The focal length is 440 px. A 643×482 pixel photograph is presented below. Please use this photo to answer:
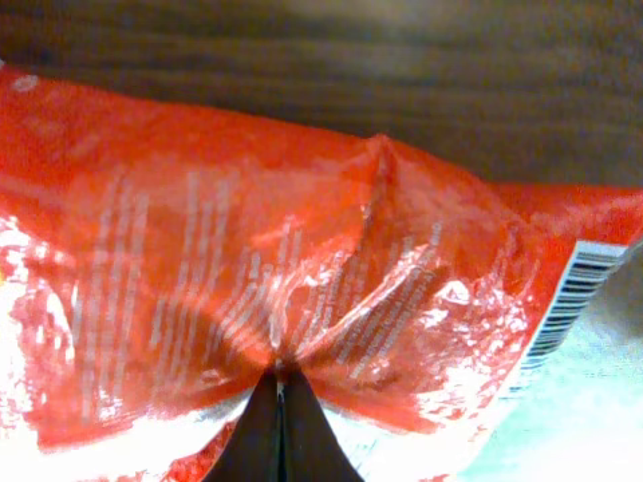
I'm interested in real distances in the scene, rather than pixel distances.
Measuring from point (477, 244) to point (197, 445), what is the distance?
8.1 centimetres

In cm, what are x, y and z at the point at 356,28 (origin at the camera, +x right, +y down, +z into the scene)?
(0.6, -3.9, 8.0)

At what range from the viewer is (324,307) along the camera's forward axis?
0.308 feet

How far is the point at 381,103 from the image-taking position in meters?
0.089

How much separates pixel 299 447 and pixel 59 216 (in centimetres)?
5.6

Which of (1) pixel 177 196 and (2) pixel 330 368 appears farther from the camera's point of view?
(2) pixel 330 368

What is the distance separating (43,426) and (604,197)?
0.136m

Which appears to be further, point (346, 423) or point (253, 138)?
point (346, 423)

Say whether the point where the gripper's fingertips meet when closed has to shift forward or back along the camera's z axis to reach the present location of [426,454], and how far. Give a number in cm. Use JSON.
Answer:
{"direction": "forward", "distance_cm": 3.2}

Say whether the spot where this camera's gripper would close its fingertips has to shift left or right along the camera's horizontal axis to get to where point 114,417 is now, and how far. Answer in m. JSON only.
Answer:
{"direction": "left", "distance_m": 0.036}

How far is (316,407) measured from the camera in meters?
0.079

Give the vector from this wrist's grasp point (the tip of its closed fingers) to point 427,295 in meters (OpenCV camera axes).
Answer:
(0.032, -0.022, 0.005)

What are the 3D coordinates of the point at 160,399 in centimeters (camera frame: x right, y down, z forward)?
(-3.5, 3.5, 9.3)

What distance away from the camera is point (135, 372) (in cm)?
8.8

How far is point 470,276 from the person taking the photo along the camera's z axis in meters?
0.101

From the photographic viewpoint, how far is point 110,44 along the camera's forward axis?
7.1cm

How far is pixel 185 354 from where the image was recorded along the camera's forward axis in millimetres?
90

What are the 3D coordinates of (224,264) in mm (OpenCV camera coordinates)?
(-19, 5, 85)

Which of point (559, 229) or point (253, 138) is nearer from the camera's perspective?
point (253, 138)

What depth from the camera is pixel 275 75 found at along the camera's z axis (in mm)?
80

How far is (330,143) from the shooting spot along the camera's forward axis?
0.086 meters

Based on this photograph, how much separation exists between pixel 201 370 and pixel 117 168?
0.152 feet

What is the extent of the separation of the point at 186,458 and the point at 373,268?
0.066m

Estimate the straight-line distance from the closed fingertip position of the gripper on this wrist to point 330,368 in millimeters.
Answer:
14

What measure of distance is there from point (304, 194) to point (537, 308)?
0.066 m
